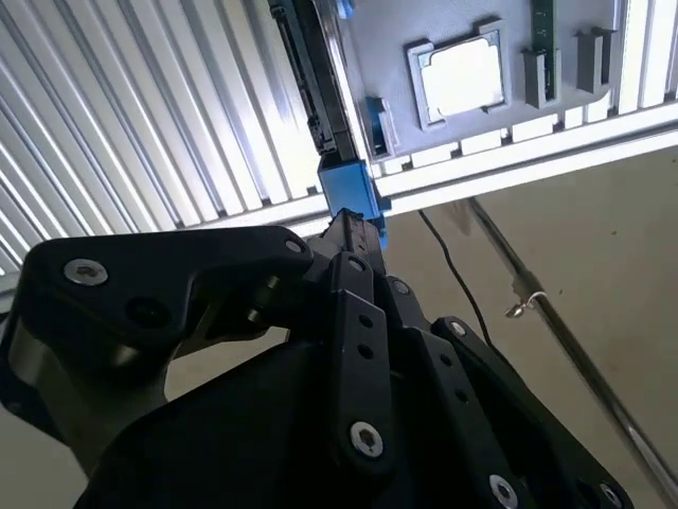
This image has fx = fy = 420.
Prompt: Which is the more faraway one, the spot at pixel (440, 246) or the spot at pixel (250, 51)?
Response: The spot at pixel (440, 246) sits farther back.

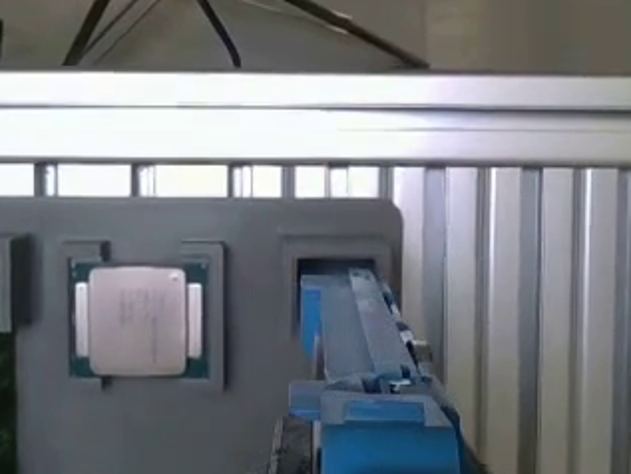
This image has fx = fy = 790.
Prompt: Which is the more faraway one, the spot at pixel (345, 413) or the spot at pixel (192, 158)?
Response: The spot at pixel (192, 158) sits farther back.

